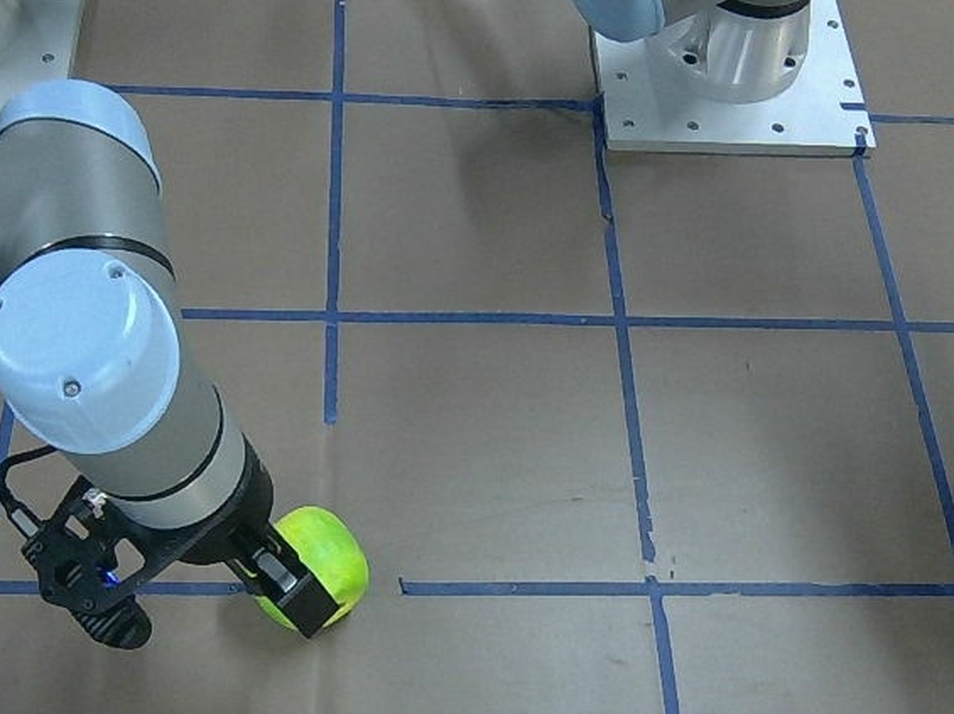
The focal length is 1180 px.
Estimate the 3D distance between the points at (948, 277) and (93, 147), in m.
0.773
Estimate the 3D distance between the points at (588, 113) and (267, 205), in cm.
31.0
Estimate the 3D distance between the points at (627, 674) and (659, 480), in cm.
15.9
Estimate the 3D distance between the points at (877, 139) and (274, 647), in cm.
72.4
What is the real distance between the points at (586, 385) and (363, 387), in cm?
18.0
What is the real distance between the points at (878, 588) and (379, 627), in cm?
37.2
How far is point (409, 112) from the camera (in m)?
1.090
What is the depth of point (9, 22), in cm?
108.2
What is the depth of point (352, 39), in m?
1.130
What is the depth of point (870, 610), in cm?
86.7
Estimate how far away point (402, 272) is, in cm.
99.5
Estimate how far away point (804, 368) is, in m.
0.967
